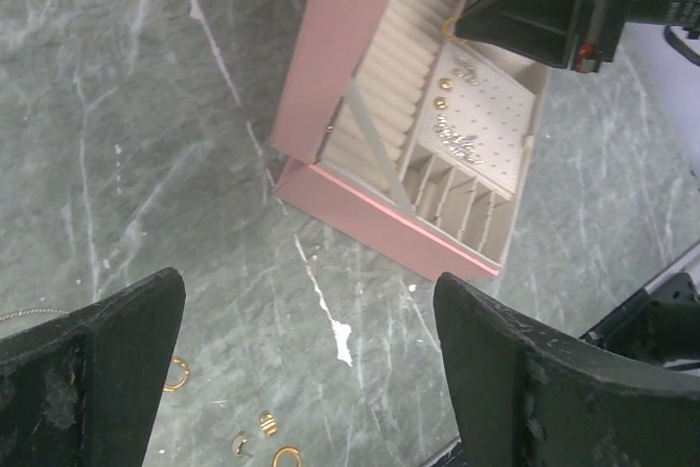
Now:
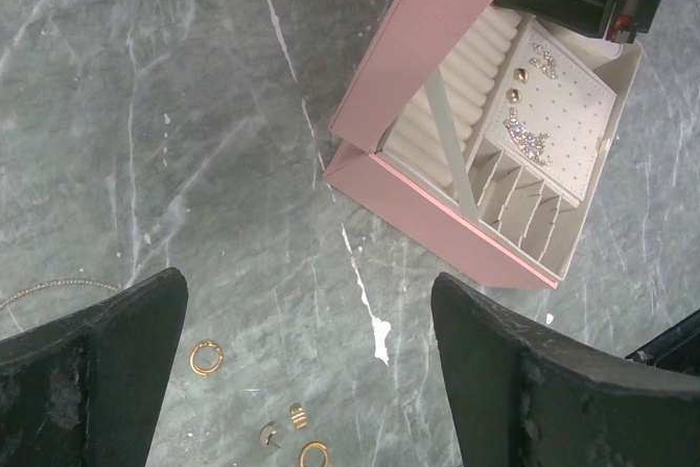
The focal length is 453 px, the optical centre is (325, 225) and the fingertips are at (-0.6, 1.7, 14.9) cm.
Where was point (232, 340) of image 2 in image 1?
[197, 355]
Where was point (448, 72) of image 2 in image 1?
[380, 86]
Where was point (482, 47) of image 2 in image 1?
[408, 61]
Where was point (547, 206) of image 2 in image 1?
[483, 201]
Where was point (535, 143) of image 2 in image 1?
[464, 144]
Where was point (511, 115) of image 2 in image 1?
[440, 120]
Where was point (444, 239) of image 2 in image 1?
[391, 240]
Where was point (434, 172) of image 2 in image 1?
[372, 177]
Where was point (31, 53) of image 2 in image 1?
out of view
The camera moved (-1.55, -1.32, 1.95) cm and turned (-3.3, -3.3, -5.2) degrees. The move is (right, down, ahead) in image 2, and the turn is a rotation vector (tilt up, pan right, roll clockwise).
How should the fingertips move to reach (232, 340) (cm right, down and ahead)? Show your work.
In image 1: (197, 355)
Lens distortion: small
With the camera's turn undone = (197, 355) rotated by (3.3, 3.3, 5.2) degrees = (217, 315)
Parallax in y = 315 - 340 = -25 px
Pixels from centre = 315 - 225 = 90 px
Depth = (focal length * move down - pixels from centre * move ahead) / parallax = (453 * (-1.32) - 90 * 1.95) / (-25) = (-597.96 - 175.5) / (-25) = -773.46 / (-25) = 30.9 cm
Right of the camera = (x - centre x) * depth / focal length = (232 - 325) * 30.9 / 453 = -6.3 cm
Down from the camera = (y - centre y) * depth / focal length = (340 - 225) * 30.9 / 453 = 7.8 cm
Offset = (right, down, depth) - fingertips = (-6.3, 7.8, 30.9) - (-0.6, 1.7, 14.9) = (-5.7, 6.1, 16.0) cm
Would closing now pinch that exact spot? no
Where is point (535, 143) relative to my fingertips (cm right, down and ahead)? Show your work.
In image 1: (464, 144)
Lens distortion: small
With the camera's turn undone = (464, 144) rotated by (3.3, 3.3, 5.2) degrees = (503, 129)
Parallax in x = 503 - 535 = -32 px
Pixels from centre = 503 - 325 = 178 px
Depth = (focal length * move right - pixels from centre * move ahead) / parallax = (453 * (-1.55) - 178 * 1.95) / (-32) = (-702.15 - 347.1) / (-32) = -1049.25 / (-32) = 32.8 cm
Right of the camera = (x - centre x) * depth / focal length = (535 - 325) * 32.8 / 453 = 15.2 cm
Down from the camera = (y - centre y) * depth / focal length = (143 - 225) * 32.8 / 453 = -5.9 cm
Offset = (right, down, depth) - fingertips = (15.2, -5.9, 32.8) - (-0.6, 1.7, 14.9) = (15.8, -7.6, 17.9) cm
Would closing now pinch that exact spot? no
